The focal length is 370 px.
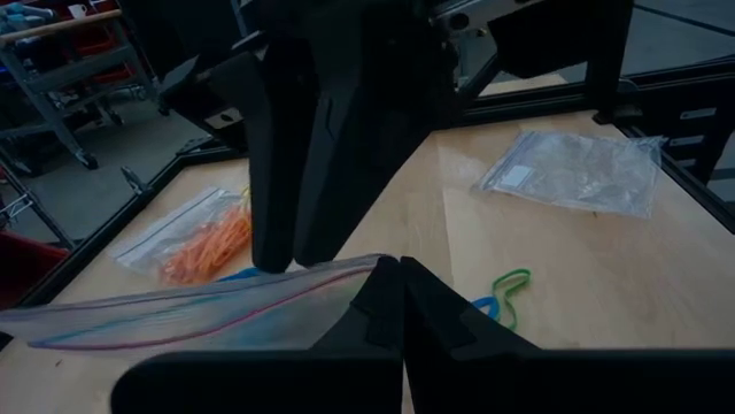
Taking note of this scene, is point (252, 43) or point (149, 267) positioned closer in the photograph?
point (252, 43)

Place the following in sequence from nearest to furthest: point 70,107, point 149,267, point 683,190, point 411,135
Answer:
point 411,135, point 683,190, point 149,267, point 70,107

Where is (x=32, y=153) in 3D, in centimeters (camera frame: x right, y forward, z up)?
(-288.0, 314.0, 48.4)

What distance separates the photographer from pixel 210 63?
16.1 centimetres

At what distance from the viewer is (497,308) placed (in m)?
0.31

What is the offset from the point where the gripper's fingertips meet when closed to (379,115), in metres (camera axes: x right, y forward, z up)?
(-0.007, 0.012, 0.050)

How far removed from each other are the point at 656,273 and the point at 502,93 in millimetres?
408

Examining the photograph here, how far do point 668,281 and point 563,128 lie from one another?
300 mm

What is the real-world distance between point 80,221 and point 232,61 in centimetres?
275.2

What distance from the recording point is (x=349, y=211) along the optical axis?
11.5cm

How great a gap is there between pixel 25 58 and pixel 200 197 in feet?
12.76

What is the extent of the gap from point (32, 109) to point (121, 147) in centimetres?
66.2

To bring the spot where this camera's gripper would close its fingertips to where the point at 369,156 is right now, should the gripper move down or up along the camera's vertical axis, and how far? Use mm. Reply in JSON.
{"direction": "up", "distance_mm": 36}

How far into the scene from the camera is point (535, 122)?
1.876 ft

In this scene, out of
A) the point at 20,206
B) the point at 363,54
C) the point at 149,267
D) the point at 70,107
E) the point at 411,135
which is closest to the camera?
the point at 363,54

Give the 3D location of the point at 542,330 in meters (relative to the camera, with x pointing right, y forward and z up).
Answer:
(0.134, 0.287, -0.093)

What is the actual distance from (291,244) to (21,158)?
13.451 ft

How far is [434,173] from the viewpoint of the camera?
50.7cm

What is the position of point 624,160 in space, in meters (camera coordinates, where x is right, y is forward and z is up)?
(0.299, 0.434, 0.059)

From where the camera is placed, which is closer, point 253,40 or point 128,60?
point 253,40

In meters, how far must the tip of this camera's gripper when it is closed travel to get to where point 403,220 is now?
0.33

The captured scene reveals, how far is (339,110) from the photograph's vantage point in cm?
11.0

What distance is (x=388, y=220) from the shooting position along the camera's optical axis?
0.44m

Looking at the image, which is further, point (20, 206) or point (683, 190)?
point (20, 206)

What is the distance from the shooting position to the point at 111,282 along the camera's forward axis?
0.45m

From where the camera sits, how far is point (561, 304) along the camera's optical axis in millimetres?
303

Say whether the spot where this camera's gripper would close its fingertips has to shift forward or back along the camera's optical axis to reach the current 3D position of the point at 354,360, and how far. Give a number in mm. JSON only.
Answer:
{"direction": "back", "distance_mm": 74}
